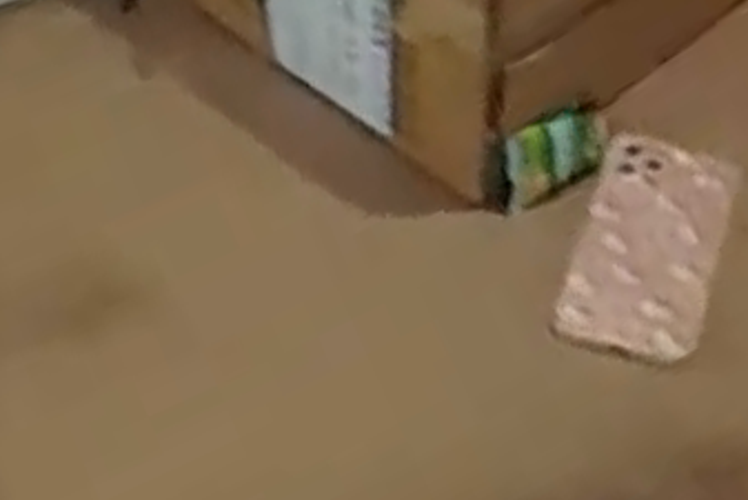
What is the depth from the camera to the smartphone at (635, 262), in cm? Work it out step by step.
Opposite edges: (681, 148), (618, 355)
Physical span across the line of sight ≈ 12.7 cm
Apparent span = √((681 - 618)² + (355 - 148)²) = 216 px
Focal length ≈ 1440 px
Distance from the camera = focal length · physical span / apparent span = 1440 · 12.7 / 216 = 84.7 cm
